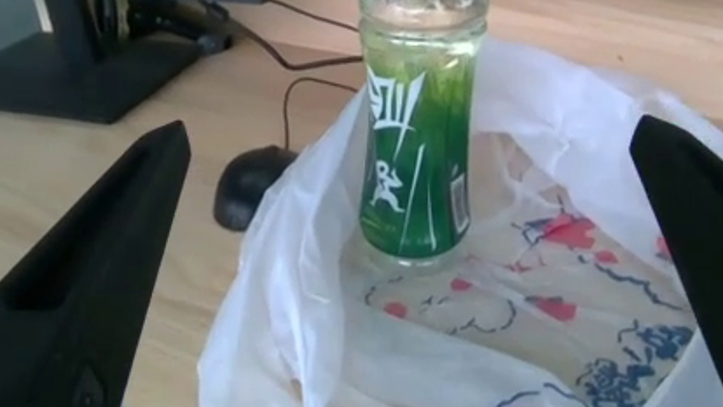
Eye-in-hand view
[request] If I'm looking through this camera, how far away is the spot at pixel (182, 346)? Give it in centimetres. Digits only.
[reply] 32.9
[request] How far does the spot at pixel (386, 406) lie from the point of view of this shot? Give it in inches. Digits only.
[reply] 10.9
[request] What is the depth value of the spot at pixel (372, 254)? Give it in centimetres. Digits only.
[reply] 36.0
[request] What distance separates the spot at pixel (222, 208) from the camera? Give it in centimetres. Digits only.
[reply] 41.3
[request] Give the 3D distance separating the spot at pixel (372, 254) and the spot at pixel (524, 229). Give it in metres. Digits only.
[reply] 0.112
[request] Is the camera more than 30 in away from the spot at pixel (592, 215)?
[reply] no
